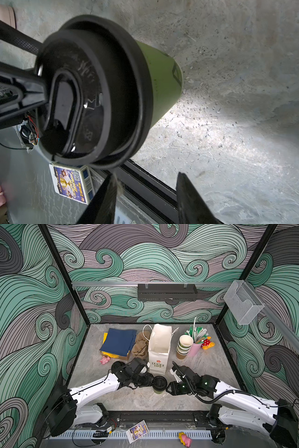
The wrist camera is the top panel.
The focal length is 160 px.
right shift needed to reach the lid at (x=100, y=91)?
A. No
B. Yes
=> A. No
